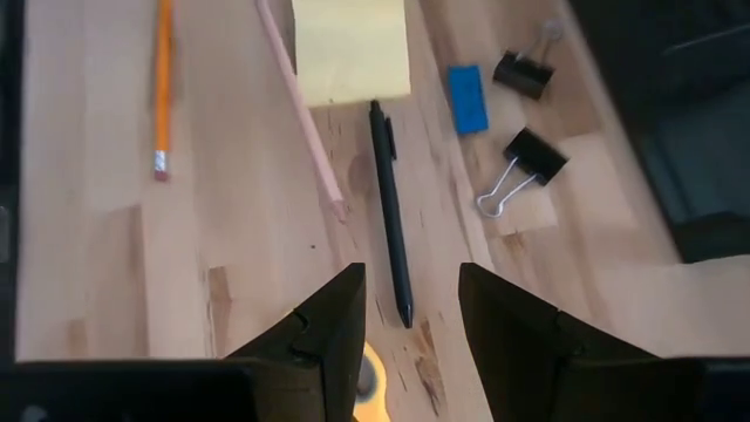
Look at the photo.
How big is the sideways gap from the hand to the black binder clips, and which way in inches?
About 3.0 inches right.
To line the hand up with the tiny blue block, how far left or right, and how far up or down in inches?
It needs 1.7 inches right and 1.5 inches up.
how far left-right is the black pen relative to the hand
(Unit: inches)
Close to 0.2 inches left.
